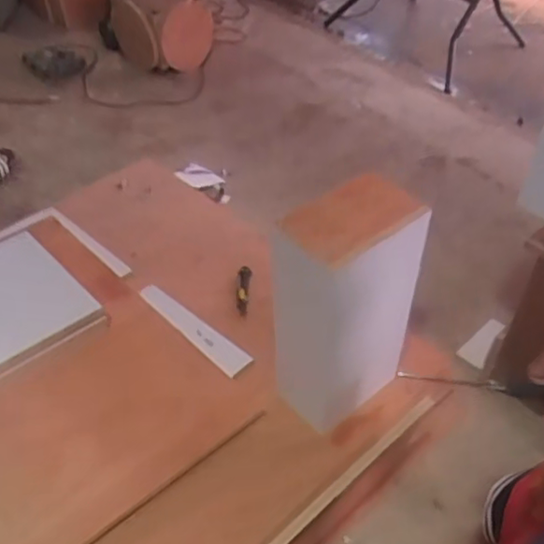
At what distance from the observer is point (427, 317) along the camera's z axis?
182.9 centimetres

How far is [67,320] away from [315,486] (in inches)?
28.43

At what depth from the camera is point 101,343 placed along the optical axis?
5.033ft

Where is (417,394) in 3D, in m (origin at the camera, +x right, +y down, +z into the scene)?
(0.368, 0.312, 1.529)

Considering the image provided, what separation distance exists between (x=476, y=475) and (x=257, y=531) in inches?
23.76

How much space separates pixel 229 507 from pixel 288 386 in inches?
11.07

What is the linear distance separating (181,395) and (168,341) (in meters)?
0.175

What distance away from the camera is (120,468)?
4.550ft

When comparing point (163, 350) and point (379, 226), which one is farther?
point (163, 350)

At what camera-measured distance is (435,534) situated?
136.6cm

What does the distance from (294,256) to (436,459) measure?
693 mm

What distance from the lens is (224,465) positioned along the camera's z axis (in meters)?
1.316

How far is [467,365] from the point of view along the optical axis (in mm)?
1660

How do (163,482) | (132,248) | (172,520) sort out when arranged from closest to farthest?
(172,520)
(163,482)
(132,248)

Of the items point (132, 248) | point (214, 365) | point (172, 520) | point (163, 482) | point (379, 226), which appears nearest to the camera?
point (379, 226)

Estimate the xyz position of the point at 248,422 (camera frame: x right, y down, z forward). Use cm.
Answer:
(-5.4, 34.8, 141.2)

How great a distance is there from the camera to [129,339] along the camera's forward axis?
156.2 cm

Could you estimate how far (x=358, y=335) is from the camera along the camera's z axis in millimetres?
1293

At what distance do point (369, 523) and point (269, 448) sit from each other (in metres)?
0.299

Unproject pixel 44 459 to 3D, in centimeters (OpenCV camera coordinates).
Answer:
(-49.3, 41.2, 137.4)

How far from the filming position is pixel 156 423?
143.2 centimetres

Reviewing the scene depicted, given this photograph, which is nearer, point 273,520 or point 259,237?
point 273,520

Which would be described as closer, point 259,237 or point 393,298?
point 393,298
